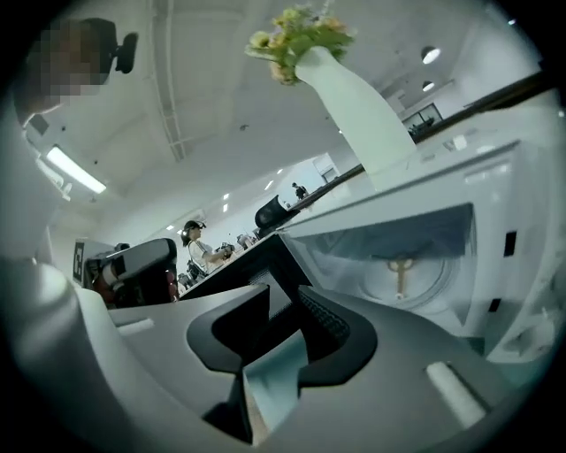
Q1. depth of the point at <191, 177>
Tell me briefly.
A1. Approximately 2.56 metres.

Q2. Tell me how far into the scene the point at <275, 203> sits, measured from the camera. Tell me briefly.
A2. Estimated at 0.90 metres.

Q3. need distance the point at <282, 102> to the point at <298, 337>
Tell me briefly.
A3. Roughly 3.78 metres in a straight line.

Q4. What's the z-distance of the point at <298, 337> from the camera? Tell me briefly.
A4. Close to 0.27 metres.

Q5. Tell me which of the point at <196, 111> and the point at <274, 166> is more distant from the lens. Answer in a sentence.
A5. I'd go with the point at <274, 166>.

Q6. How far does the point at <188, 194> lie from the point of view of this shot? Tell me briefly.
A6. Looks like 2.57 metres.

